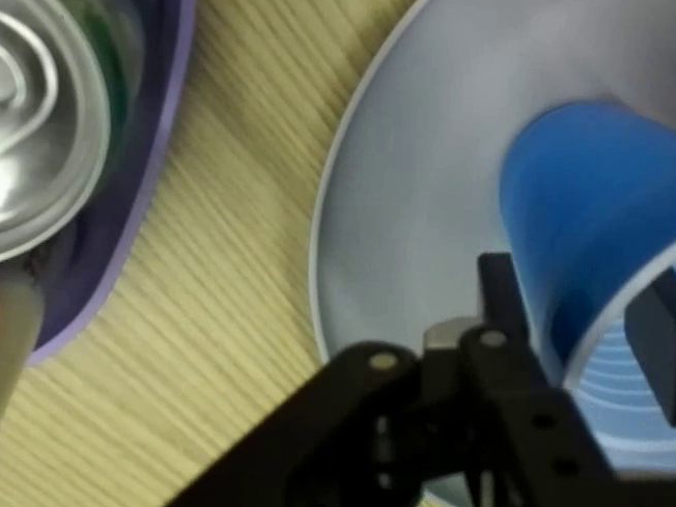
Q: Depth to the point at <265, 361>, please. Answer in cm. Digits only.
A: 27.8
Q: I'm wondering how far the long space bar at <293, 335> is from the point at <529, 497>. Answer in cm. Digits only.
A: not visible
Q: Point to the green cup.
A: green cup not visible
